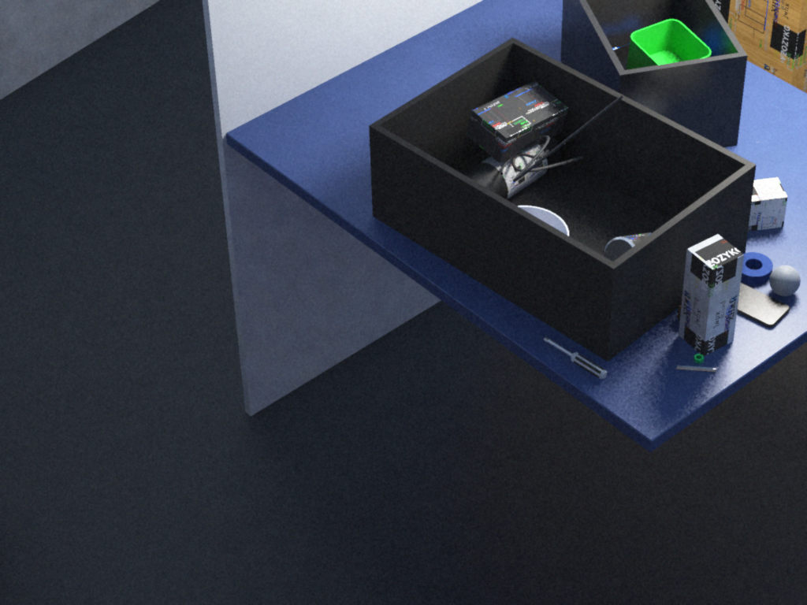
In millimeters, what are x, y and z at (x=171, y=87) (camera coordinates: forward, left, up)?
(5605, 658, 611)

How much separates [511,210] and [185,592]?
123.7 cm

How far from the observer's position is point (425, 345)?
4.783 m

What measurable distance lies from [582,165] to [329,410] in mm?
1009

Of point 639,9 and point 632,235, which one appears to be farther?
point 639,9

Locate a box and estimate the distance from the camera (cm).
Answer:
(516, 120), 380.8 cm

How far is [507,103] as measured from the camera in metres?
3.840

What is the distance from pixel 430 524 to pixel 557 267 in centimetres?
102.9

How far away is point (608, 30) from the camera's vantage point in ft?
13.797

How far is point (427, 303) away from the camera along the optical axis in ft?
15.982

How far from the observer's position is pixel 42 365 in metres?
4.758

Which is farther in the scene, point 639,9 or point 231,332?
point 231,332

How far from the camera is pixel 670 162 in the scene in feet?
12.304

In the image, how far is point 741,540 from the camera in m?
4.300

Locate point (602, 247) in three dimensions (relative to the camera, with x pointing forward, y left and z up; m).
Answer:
(3.773, -0.380, 0.104)

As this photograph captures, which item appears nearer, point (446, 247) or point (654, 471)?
point (446, 247)

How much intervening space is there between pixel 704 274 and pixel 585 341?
0.260 m

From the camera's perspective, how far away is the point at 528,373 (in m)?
4.704
